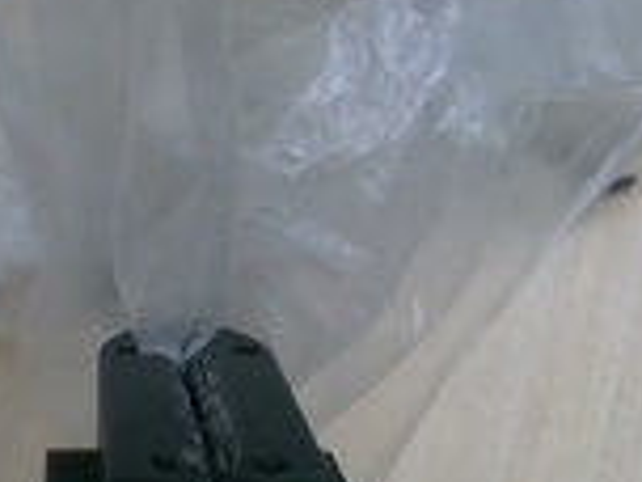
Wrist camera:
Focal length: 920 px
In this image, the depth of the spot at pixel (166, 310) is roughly twelve centimetres.
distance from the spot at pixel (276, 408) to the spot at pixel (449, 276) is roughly five centimetres
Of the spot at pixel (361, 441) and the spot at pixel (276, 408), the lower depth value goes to the spot at pixel (276, 408).
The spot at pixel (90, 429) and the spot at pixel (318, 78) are six centimetres apart.
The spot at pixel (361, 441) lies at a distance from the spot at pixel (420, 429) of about one centimetre.
